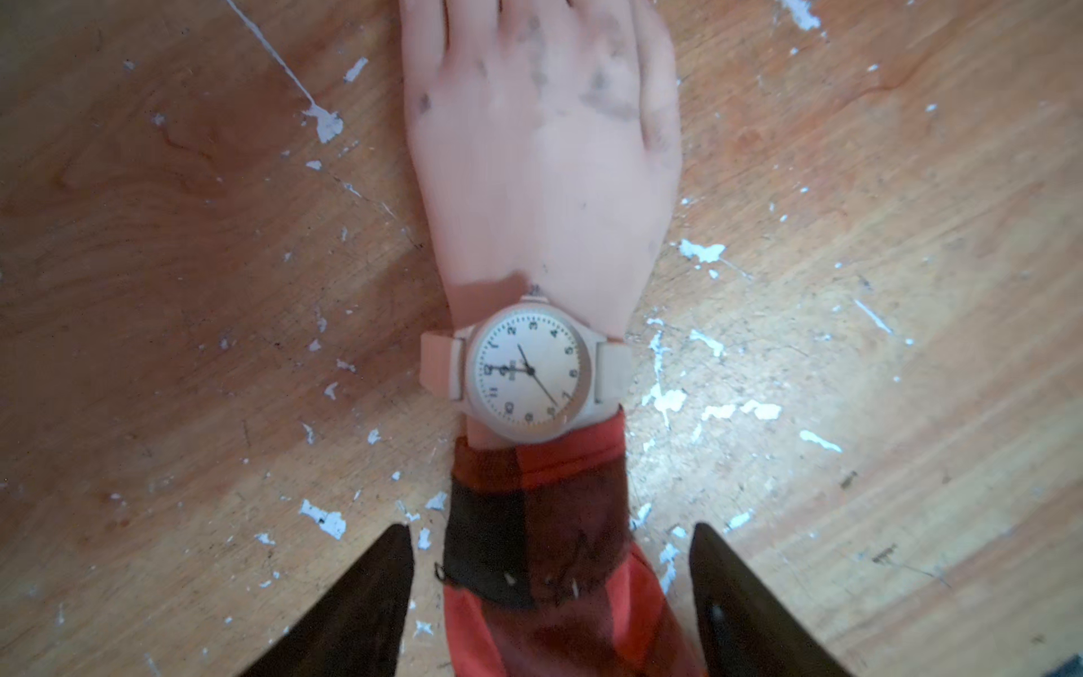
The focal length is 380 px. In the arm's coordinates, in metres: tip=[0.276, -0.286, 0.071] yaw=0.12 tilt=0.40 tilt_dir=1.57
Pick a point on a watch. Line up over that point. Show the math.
Watch: at (528, 370)
Spot straight below the gripper: (547, 522)
Error right in the image ≈ -0.004 m
Error up in the image ≈ 0.040 m
Image right, in the arm's axes = (cos(yaw), sin(yaw)) = (cos(0.12), sin(0.12)) = (0.993, 0.120)
Image up, in the arm's axes = (-sin(yaw), cos(yaw)) = (-0.120, 0.993)
Move = error right × image right + error up × image up = -0.004 × (0.993, 0.120) + 0.040 × (-0.120, 0.993) = (-0.009, 0.039) m
New position = tip + move = (0.276, -0.286) + (-0.009, 0.039) = (0.267, -0.247) m
Length of the move = √((-0.009)² + 0.039²) = 0.040 m
Lined up already (within 0.02 m)? 0.040 ≥ 0.02, so no
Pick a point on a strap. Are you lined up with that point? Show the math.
Strap: at (615, 354)
Spot straight below the gripper: (547, 522)
Error right in the image ≈ 0.019 m
Error up in the image ≈ 0.043 m
Image right, in the arm's axes = (cos(yaw), sin(yaw)) = (cos(0.12), sin(0.12)) = (0.993, 0.120)
Image up, in the arm's axes = (-sin(yaw), cos(yaw)) = (-0.120, 0.993)
Move = error right × image right + error up × image up = 0.019 × (0.993, 0.120) + 0.043 × (-0.120, 0.993) = (0.014, 0.045) m
New position = tip + move = (0.276, -0.286) + (0.014, 0.045) = (0.290, -0.241) m
Length of the move = √(0.014² + 0.045²) = 0.047 m
Lined up (within 0.02 m)? 0.047 ≥ 0.02, so no
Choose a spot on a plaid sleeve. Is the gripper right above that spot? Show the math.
Plaid sleeve: at (554, 600)
Spot straight below the gripper: (547, 522)
Error right in the image ≈ 0.002 m
Error up in the image ≈ -0.020 m
Image right, in the arm's axes = (cos(yaw), sin(yaw)) = (cos(0.12), sin(0.12)) = (0.993, 0.120)
Image up, in the arm's axes = (-sin(yaw), cos(yaw)) = (-0.120, 0.993)
Move = error right × image right + error up × image up = 0.002 × (0.993, 0.120) + (-0.020) × (-0.120, 0.993) = (0.004, -0.020) m
New position = tip + move = (0.276, -0.286) + (0.004, -0.020) = (0.280, -0.306) m
Length of the move = √(0.004² + (-0.020)²) = 0.02040 m
Lined up (within 0.02 m)? 0.02040 ≥ 0.02, so no
